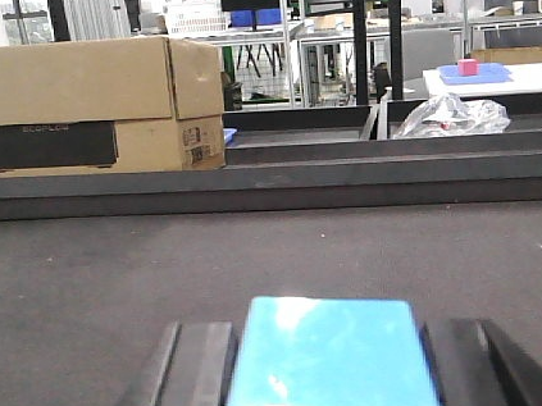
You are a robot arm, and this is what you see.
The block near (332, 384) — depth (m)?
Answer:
Roughly 0.087 m from the viewpoint.
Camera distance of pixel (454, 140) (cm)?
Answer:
Roughly 116.9 cm from the viewpoint.
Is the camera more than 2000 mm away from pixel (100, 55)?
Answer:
nope
